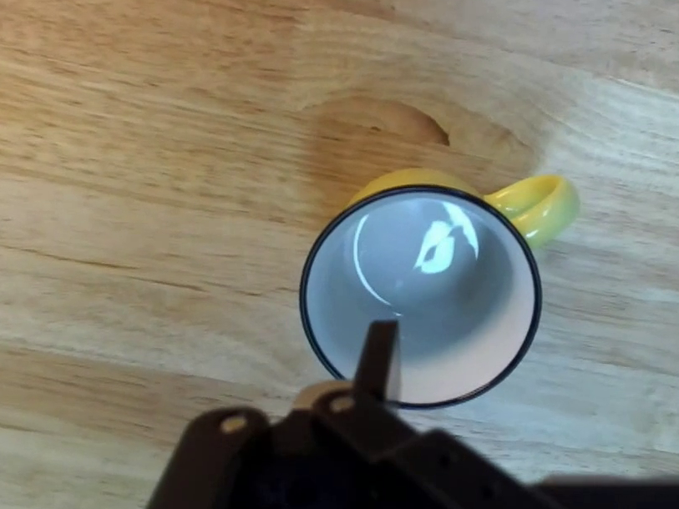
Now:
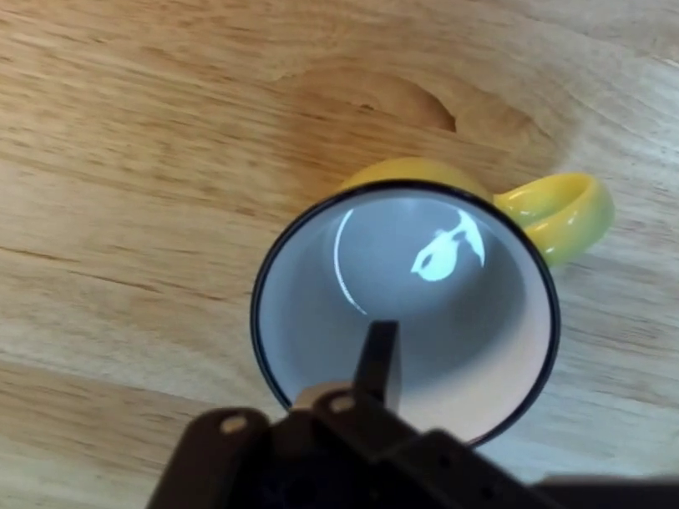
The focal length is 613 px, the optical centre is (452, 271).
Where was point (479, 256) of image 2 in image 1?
[474, 248]
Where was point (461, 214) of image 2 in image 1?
[460, 213]
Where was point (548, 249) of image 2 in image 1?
[528, 237]
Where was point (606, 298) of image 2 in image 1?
[581, 278]
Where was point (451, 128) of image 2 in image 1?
[445, 142]
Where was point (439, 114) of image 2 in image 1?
[435, 131]
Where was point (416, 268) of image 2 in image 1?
[420, 261]
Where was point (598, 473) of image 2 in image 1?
[583, 429]
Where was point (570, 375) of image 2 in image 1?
[554, 346]
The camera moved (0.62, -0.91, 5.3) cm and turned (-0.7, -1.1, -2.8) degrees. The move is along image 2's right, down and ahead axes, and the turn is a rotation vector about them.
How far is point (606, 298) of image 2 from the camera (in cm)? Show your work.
Same point in image 1: (581, 278)
Lens distortion: small
Corrected for the turn = (581, 278) rotated by (0.7, 1.1, 2.8) degrees = (593, 277)
Parallax in y = 277 - 298 = -21 px
Pixels from centre = 277 - 271 = 6 px
Depth = (focal length × move down - pixels from centre × move ahead) / parallax = (613 × (-0.91) - 6 × 5.3) / (-21) = (-557.83 - 31.8) / (-21) = -589.63 / (-21) = 28.1 cm
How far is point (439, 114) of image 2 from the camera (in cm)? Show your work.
Same point in image 1: (435, 131)
Lens distortion: small
Corrected for the turn = (435, 131) rotated by (0.7, 1.1, 2.8) degrees = (454, 123)
Parallax in x = 454 - 439 = 15 px
Pixels from centre = 454 - 452 = 2 px
Depth = (focal length × move right - pixels from centre × move ahead) / parallax = (613 × 0.62 - 2 × 5.3) / 15 = (380.06 - 10.6) / 15 = 369.46 / 15 = 24.6 cm
